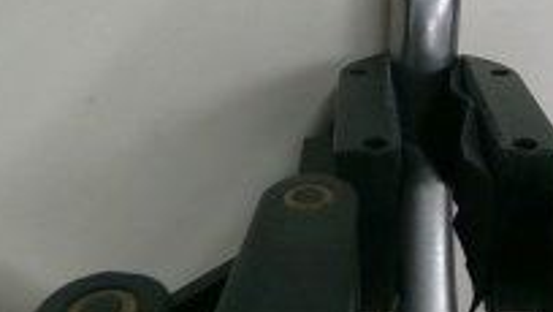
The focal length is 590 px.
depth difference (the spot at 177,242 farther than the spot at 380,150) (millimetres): 30
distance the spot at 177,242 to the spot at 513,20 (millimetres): 75
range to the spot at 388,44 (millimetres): 97
